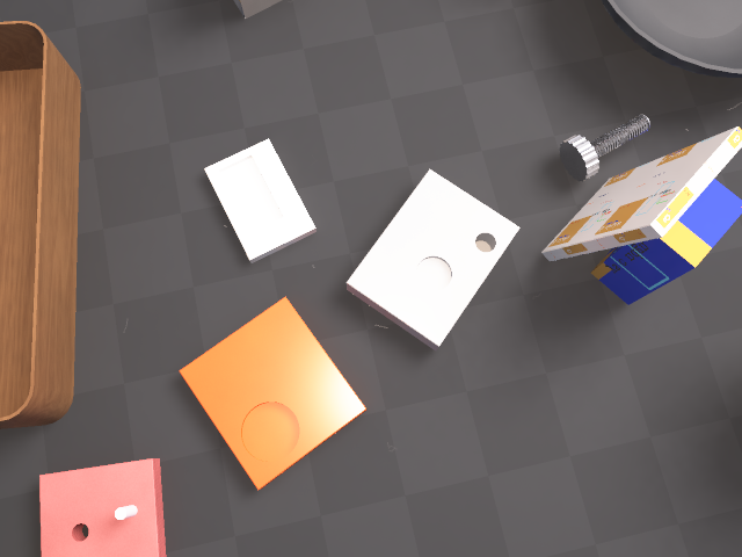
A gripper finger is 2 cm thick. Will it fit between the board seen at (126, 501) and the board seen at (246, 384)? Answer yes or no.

yes

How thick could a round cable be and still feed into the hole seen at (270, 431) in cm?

approx. 3 cm

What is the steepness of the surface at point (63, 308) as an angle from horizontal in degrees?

approx. 90°

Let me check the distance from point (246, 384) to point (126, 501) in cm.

approx. 9 cm

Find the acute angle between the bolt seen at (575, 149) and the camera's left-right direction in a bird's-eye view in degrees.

approx. 30°

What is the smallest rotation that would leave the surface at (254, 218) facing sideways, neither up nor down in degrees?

approx. 90°

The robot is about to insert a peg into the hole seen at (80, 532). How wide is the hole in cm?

approx. 1 cm

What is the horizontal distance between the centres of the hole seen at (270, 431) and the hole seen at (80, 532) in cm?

approx. 12 cm

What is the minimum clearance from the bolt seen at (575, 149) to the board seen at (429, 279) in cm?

approx. 6 cm

